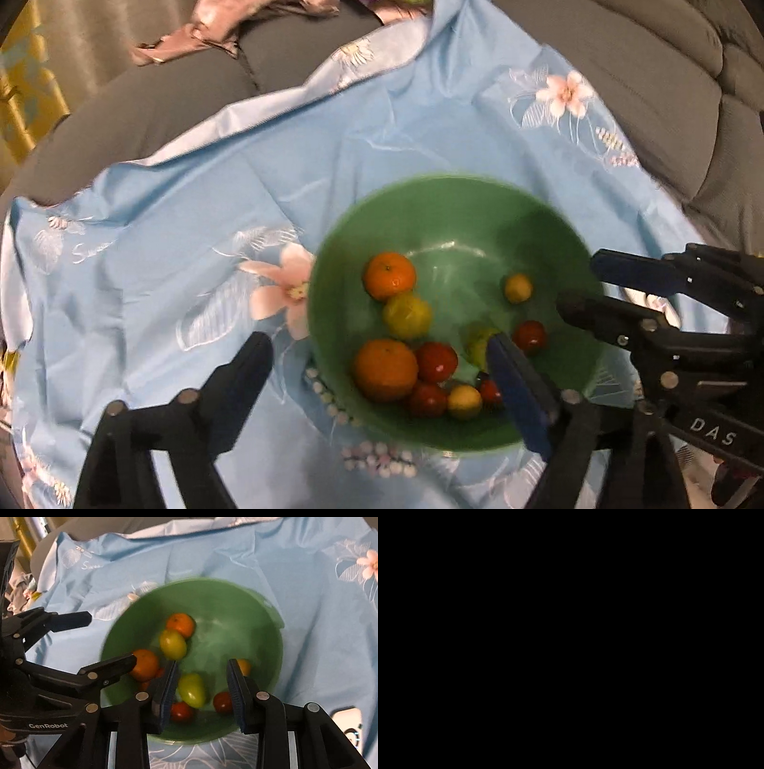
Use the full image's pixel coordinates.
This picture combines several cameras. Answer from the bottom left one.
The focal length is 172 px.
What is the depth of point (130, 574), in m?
0.41
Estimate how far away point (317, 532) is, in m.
0.38
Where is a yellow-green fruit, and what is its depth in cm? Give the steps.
Pixel: (173, 644)
Edge pixels: (161, 633), (184, 656)
Span in pixels = sqrt((184 - 161)**2 + (656 - 633)**2) = 33 px
Actual span ~ 4.7 cm
Distance from the camera = focal length * actual span / span in pixels = 172 * 4.7 / 33 = 24.5 cm
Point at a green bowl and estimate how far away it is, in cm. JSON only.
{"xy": [260, 621], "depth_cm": 19.6}
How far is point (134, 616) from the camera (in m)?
0.23
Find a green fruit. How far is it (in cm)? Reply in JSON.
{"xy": [192, 690], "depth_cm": 18.3}
